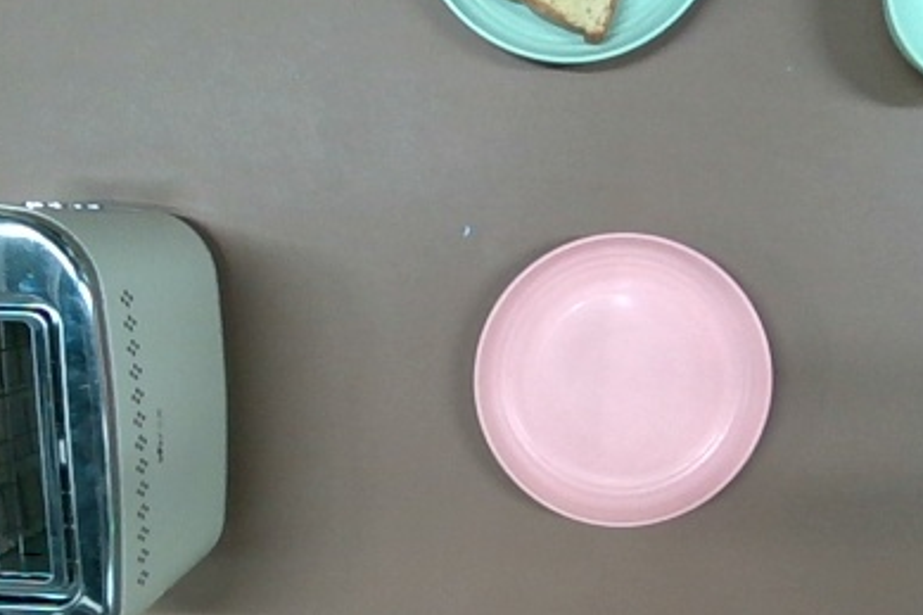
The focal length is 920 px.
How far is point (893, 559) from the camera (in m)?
0.657
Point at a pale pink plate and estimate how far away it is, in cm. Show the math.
Location: (622, 381)
Opposite edges: (475, 379), (774, 379)
Size in pixels = 774 - 475 = 299 px
True size ≈ 20.1 cm
Depth = focal length * true size / size in pixels = 920 * 20.1 / 299 = 61.8 cm
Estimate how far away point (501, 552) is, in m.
0.663
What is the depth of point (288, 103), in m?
0.603
